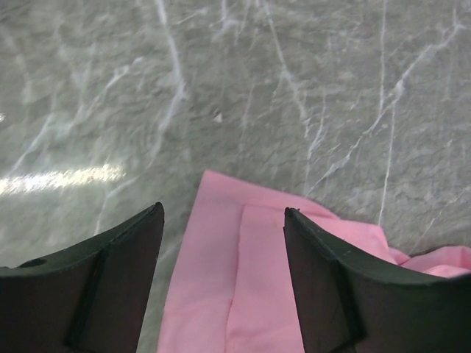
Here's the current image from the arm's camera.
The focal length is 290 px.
Prompt: Say the depth of the pink fabric at 229,304.
[A] 13 centimetres
[B] 6 centimetres
[C] 3 centimetres
[D] 27 centimetres
Response: [D] 27 centimetres

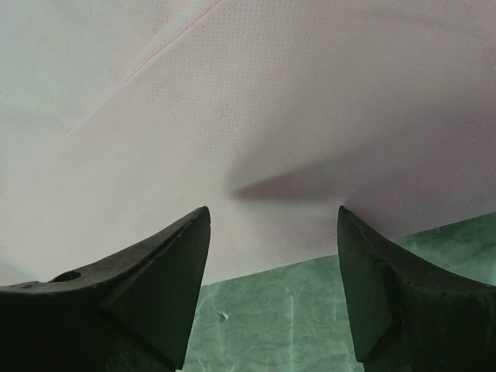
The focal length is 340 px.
Prompt: Say the depth of the cloth at 270,97.
[A] 31 centimetres
[B] 67 centimetres
[C] 147 centimetres
[D] 14 centimetres
Response: [D] 14 centimetres

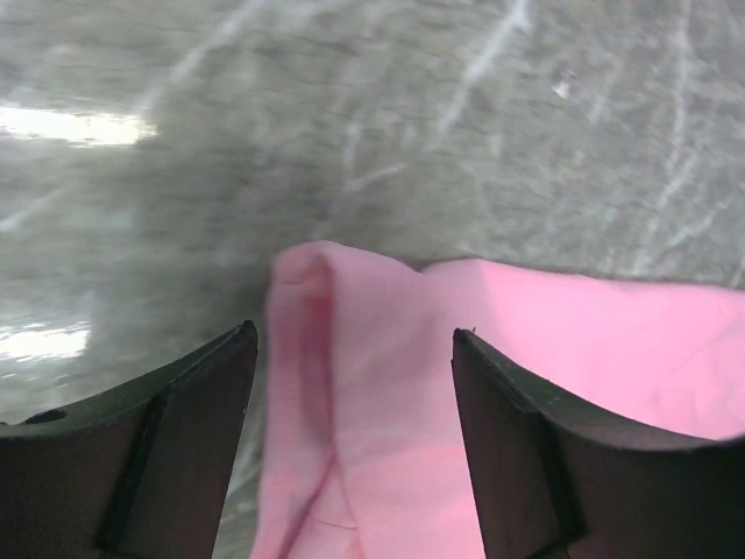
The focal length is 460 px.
Prompt: Say the depth of the cloth at 366,480.
[A] 88 centimetres
[B] 33 centimetres
[C] 54 centimetres
[D] 21 centimetres
Response: [D] 21 centimetres

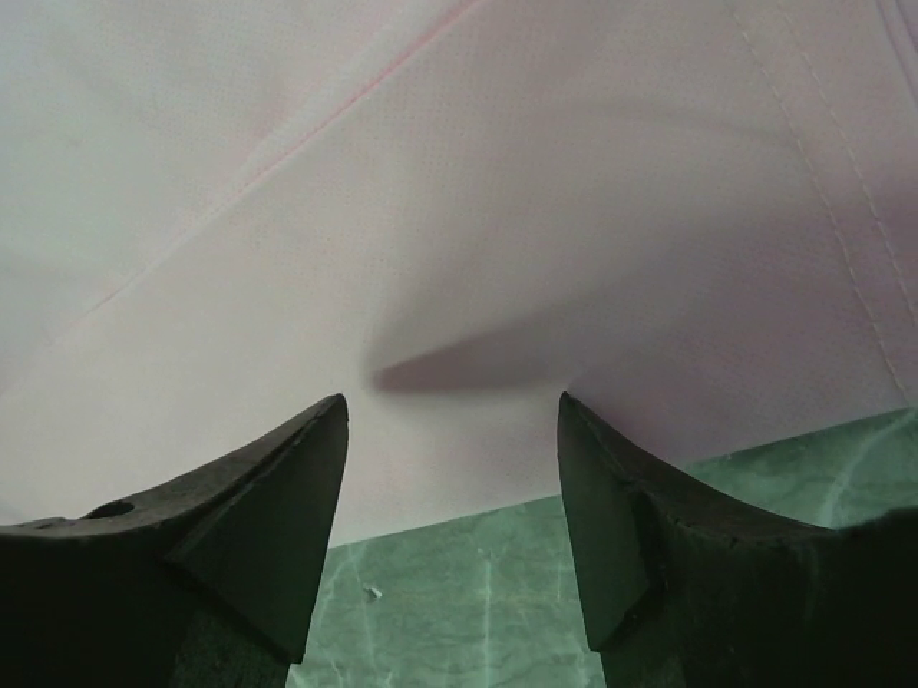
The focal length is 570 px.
Prompt: Say the depth of the cloth at 448,214.
[A] 14 centimetres
[B] 5 centimetres
[C] 24 centimetres
[D] 8 centimetres
Response: [A] 14 centimetres

